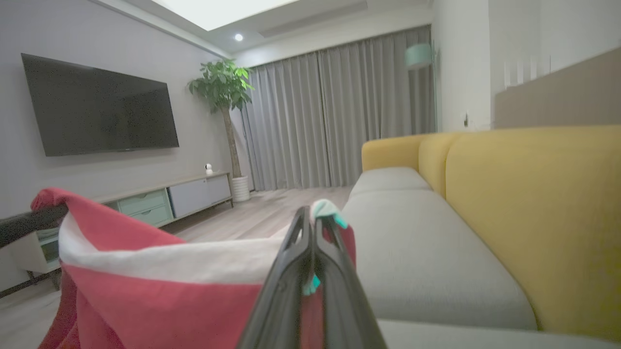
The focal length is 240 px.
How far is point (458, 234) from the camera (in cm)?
79.7
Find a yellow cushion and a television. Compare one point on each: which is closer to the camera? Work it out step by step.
Yellow cushion: at (533, 177), depth ≈ 53.5 cm
Television: at (102, 108), depth ≈ 200.3 cm
Compare the depths: 53.5 < 200.3
Answer: yellow cushion
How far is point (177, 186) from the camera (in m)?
2.383
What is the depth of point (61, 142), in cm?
171.7
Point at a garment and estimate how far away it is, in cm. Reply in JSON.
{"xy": [160, 292], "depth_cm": 12.5}
